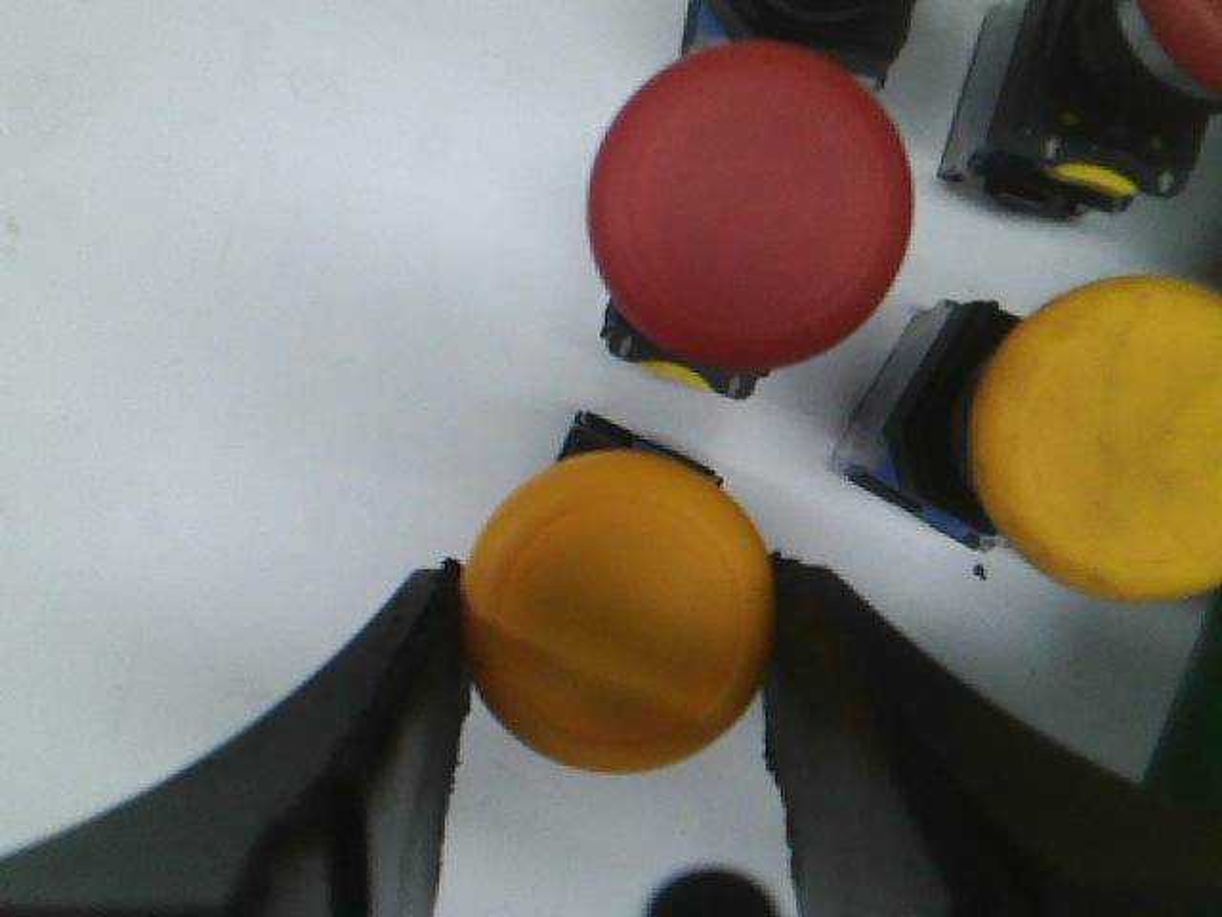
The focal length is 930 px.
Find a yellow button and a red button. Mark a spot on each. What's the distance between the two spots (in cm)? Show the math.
Yellow button: at (617, 581), depth: about 11.1 cm
Red button: at (753, 180), depth: about 10.9 cm
Offset across the image: about 5.0 cm
Depth offset = 11.1 - 10.9 = 0.2 cm
Straight-line distance = sqrt(offset across the image^2 + depth offset^2) = sqrt(5.0^2 + 0.2^2) = 5.0 cm
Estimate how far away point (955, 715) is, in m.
0.08
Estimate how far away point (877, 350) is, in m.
0.19
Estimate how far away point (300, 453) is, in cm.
18.9
